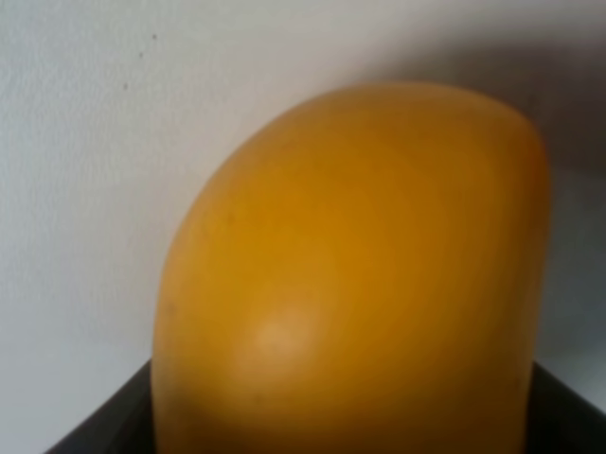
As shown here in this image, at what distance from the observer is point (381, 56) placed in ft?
0.366

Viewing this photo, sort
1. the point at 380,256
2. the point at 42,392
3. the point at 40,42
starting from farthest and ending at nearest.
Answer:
the point at 42,392, the point at 40,42, the point at 380,256

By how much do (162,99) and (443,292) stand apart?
68 millimetres

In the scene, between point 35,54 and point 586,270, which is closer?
point 35,54

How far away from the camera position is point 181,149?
11.5cm

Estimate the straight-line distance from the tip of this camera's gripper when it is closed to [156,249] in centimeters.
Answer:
4.5

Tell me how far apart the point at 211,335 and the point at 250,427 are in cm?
1.3

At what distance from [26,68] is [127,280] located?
0.157ft

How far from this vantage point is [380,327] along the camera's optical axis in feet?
0.229

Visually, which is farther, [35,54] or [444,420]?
[35,54]

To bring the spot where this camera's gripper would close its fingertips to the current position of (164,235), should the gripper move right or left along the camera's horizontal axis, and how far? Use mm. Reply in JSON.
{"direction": "left", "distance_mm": 34}

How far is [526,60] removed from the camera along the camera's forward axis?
0.380ft

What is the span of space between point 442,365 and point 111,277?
0.270 ft

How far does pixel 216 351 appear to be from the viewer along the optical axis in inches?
2.96

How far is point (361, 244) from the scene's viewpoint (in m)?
0.070

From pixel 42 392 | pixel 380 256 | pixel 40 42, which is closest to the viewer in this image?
pixel 380 256

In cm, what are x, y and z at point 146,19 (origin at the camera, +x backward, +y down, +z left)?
(-10.3, -3.8, 2.9)

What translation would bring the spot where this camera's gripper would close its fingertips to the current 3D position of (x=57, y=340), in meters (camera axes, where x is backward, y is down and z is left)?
(-0.010, -0.005, 0.061)

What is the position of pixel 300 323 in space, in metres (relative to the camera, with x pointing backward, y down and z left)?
(-0.070, 0.011, 0.001)

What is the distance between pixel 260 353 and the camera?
2.83 inches

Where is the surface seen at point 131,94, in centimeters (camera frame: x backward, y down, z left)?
(-10.9, -2.6, 3.3)

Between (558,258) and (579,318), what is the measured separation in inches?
0.87

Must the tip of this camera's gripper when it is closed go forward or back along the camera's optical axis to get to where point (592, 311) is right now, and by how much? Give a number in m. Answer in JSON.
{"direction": "forward", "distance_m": 0.028}

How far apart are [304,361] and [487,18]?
0.078 meters

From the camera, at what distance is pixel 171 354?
0.268ft

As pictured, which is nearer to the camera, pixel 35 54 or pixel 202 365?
pixel 202 365

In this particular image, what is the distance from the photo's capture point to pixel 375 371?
0.070 meters
